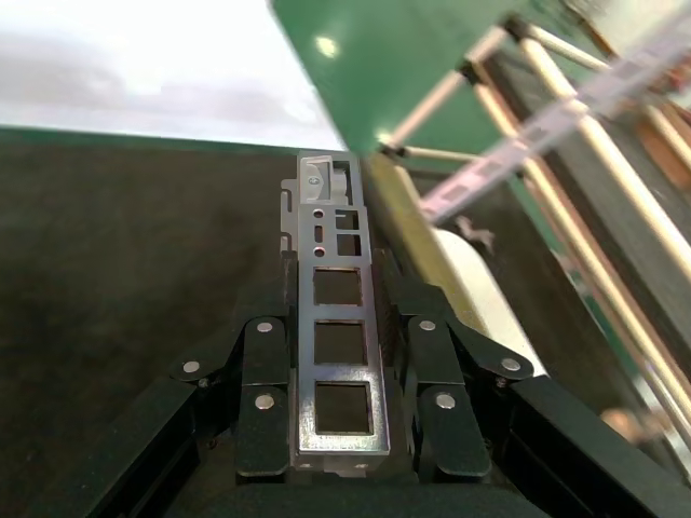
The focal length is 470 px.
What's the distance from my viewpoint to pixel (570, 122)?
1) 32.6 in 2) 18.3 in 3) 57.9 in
2
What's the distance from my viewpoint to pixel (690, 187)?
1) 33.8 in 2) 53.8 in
2
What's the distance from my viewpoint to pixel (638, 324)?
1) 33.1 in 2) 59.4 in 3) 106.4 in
1
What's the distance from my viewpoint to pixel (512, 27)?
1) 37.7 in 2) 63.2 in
1
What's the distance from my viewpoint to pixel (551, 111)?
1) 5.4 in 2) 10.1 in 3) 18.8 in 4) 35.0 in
3
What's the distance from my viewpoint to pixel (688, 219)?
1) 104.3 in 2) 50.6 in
2
